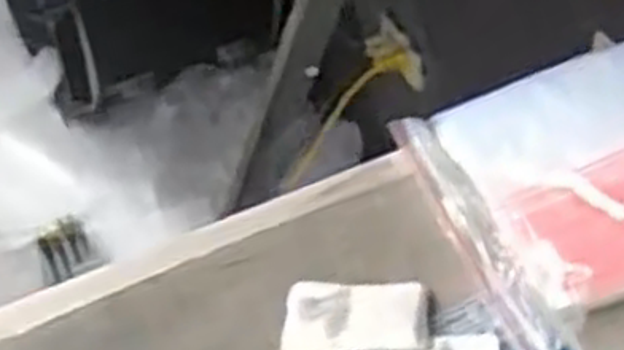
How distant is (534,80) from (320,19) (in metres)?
0.502

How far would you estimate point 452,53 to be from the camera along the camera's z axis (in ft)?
5.528

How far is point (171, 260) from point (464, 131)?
0.809ft

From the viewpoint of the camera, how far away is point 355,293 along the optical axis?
2.595 ft

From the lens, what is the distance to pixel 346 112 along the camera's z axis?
1787 millimetres

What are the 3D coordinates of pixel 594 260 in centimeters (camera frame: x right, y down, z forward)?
(19.0, 5.7, 76.2)

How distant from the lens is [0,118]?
200.9 centimetres

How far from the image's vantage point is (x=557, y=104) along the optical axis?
35.00 inches

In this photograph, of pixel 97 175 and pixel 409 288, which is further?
pixel 97 175

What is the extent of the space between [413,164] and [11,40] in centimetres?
164.2

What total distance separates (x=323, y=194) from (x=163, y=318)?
156 millimetres

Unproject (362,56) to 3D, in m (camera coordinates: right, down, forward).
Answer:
(0.076, -0.179, 1.720)

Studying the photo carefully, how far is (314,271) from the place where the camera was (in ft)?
2.680

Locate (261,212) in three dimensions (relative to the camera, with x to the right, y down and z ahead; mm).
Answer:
(-38, 29, 869)

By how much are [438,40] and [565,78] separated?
78.3 centimetres

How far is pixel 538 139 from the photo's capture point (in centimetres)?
87.8

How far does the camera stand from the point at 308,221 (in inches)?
33.38

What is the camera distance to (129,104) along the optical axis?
200.2cm

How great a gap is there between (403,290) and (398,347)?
4.5 centimetres
